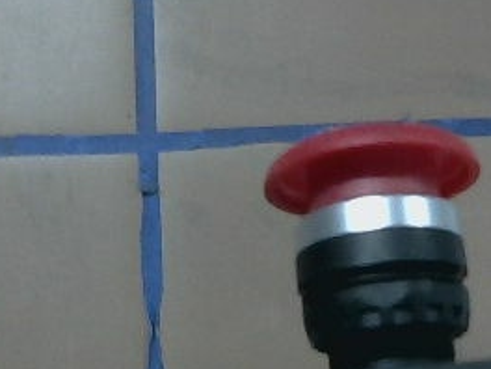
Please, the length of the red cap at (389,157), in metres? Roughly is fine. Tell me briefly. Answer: Taking its longest dimension, the red cap at (389,157) measures about 0.04 m.
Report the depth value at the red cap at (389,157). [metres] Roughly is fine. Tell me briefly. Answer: In this image, the depth of the red cap at (389,157) is roughly 0.16 m.
